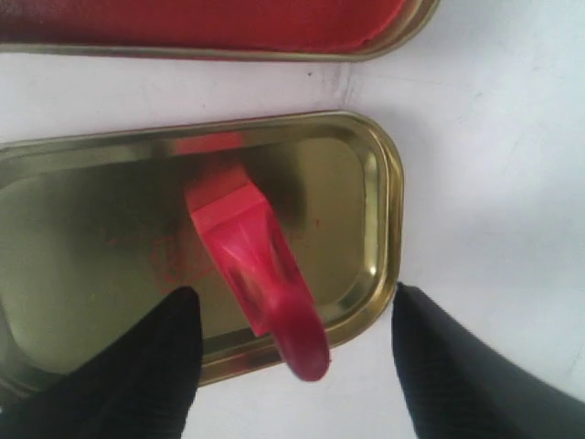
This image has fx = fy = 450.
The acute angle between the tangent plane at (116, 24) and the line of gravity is 85 degrees.
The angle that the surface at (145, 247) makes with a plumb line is 89 degrees.
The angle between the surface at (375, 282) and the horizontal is 31 degrees.
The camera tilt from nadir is 30 degrees.
